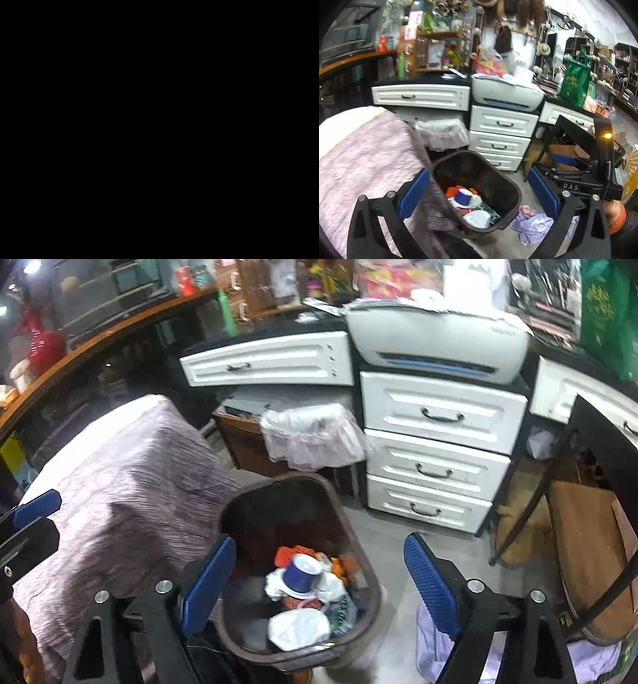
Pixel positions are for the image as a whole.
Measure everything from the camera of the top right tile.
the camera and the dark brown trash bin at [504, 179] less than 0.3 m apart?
no
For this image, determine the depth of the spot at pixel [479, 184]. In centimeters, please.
The distance from the camera to the spot at pixel [479, 184] is 53.1 cm.
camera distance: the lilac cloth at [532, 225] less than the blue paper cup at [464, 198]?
no
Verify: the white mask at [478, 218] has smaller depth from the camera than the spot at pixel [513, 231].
yes
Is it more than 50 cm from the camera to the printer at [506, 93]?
yes
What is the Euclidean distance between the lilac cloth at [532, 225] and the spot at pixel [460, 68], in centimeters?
The lilac cloth at [532, 225] and the spot at pixel [460, 68] are 118.2 cm apart.
